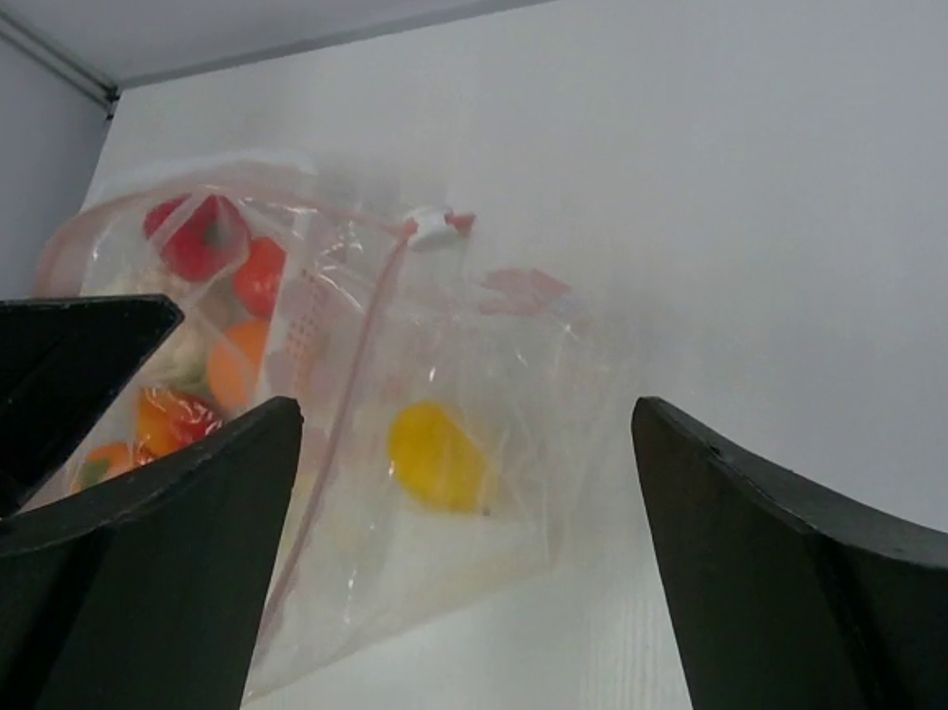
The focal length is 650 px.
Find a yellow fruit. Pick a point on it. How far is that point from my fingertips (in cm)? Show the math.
Where the fingertips would meet: pixel (465, 408), depth ≈ 14.9 cm
Yellow fruit: pixel (436, 459), depth ≈ 43.6 cm
Ahead = object depth − fingertip depth = 43.6 − 14.9 = 28.7 cm
Right of the fingertips ≈ -2.7 cm
Down from the fingertips ≈ 7.3 cm
Distance = √(ahead² + right² + down²) = √(28.7² + (-2.7)² + 7.3²) = 29.7 cm
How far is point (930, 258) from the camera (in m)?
0.398
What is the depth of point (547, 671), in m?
0.405
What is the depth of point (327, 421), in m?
0.531
